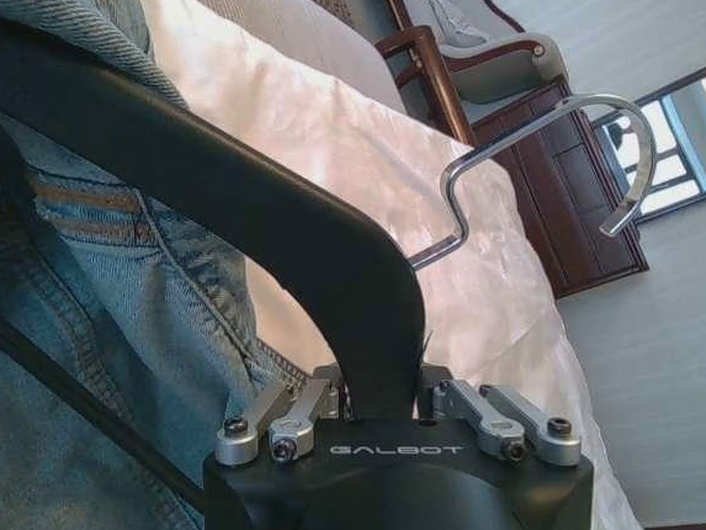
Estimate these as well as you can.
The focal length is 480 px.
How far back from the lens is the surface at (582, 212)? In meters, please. Maybe 2.64 metres.
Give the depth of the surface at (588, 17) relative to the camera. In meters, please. I'd say 2.97 metres.
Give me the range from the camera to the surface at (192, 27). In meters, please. It's 0.41 metres away.
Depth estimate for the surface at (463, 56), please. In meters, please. Maybe 2.63 metres.
